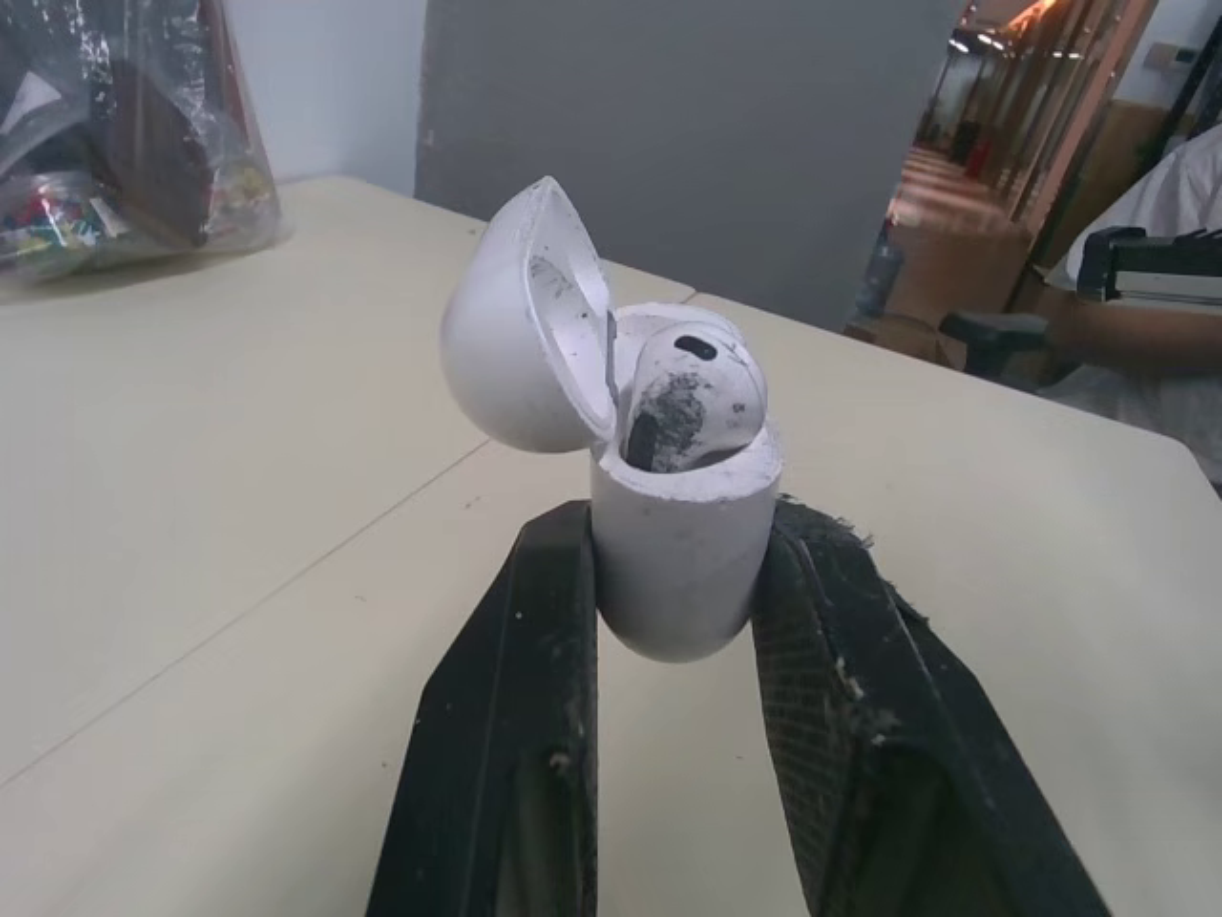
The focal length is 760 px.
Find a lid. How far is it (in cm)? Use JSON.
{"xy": [527, 329], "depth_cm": 6.7}
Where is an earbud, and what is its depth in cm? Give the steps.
Pixel: (697, 409)
Edge pixels: (695, 323), (695, 467)
Size in pixels = 467 - 323 = 144 px
Physical size ≈ 1.4 cm
Distance = focal length * physical size / size in pixels = 760 * 1.4 / 144 = 7.4 cm
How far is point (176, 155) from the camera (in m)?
0.470
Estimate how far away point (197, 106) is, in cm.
47.6
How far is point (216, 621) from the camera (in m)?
0.257
